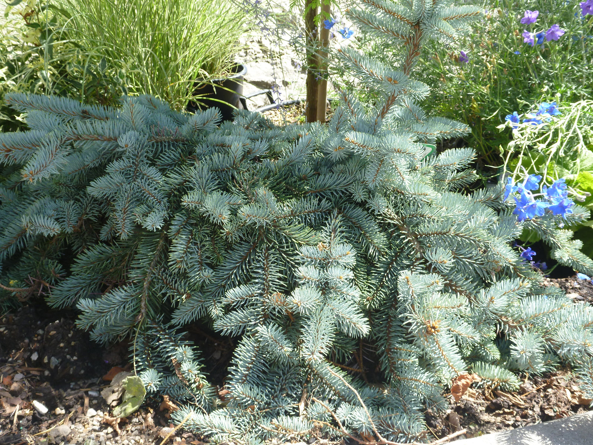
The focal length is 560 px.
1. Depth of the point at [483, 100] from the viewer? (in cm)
102.2 cm
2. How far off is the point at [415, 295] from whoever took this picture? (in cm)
64.1 cm
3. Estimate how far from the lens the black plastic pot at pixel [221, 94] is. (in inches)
53.0 in
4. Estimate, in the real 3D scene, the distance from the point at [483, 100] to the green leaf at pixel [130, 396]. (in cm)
77.7 cm
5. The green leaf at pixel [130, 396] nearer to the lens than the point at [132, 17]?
yes
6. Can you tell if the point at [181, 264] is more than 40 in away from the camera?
no
